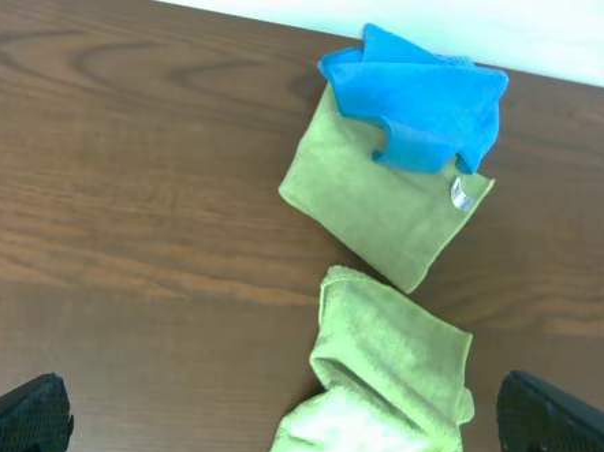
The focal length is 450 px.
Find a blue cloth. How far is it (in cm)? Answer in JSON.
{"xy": [421, 93], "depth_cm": 48.7}
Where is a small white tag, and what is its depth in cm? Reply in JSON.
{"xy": [461, 198], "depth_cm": 48.8}
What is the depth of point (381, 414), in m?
0.36
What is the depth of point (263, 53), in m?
0.52
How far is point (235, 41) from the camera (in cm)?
51.9
